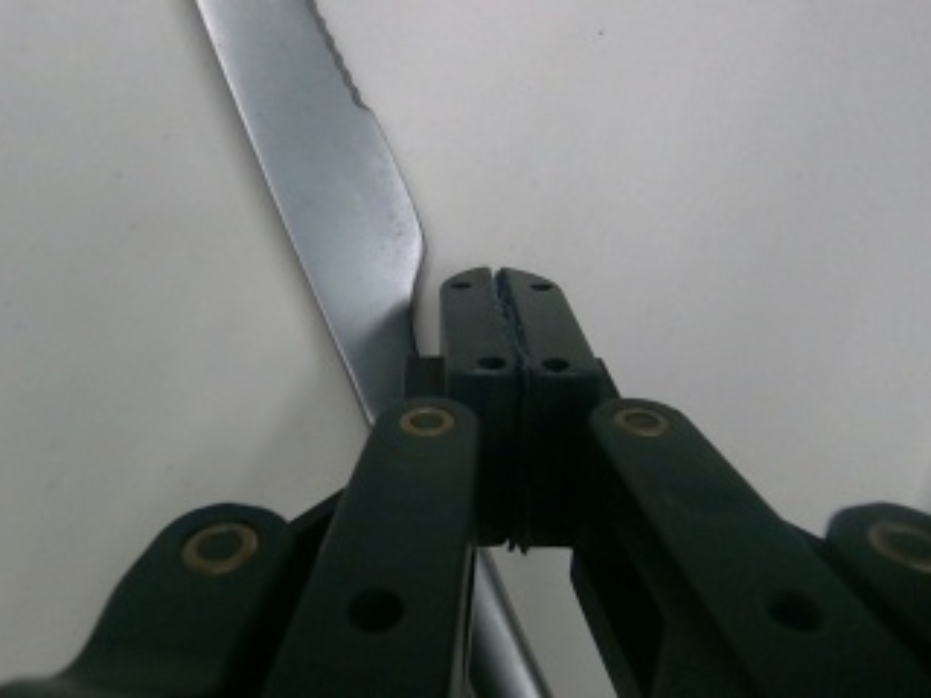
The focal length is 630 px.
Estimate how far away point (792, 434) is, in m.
0.130
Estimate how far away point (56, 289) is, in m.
0.093
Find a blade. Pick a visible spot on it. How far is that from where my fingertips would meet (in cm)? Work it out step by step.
Where the fingertips would meet: pixel (507, 360), depth ≈ 11.2 cm
Blade: pixel (315, 135), depth ≈ 10.5 cm
Forward = object depth − fingertip depth = 10.5 − 11.2 = -0.7 cm
Right of the fingertips ≈ -3.2 cm
Down from the fingertips ≈ -3.8 cm
Straight-line distance = √(forward² + right² + down²) = √((-0.7)² + (-3.2)² + (-3.8)²) = 5.0 cm
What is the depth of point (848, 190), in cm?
13.7
